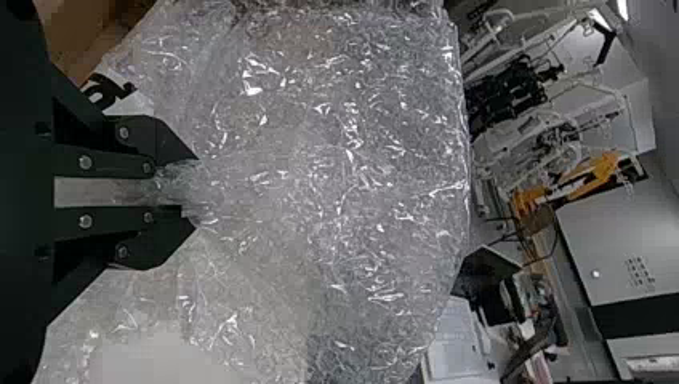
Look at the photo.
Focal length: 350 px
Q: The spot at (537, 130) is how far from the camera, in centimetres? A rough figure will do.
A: 440 cm from the camera.
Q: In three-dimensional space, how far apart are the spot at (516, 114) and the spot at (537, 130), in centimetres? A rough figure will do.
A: Roughly 160 cm in a straight line.
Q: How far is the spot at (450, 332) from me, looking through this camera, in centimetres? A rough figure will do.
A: I'd say 105 cm.
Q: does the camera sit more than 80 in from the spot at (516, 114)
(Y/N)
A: Y
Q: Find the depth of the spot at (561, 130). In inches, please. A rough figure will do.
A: I'd say 144 in.
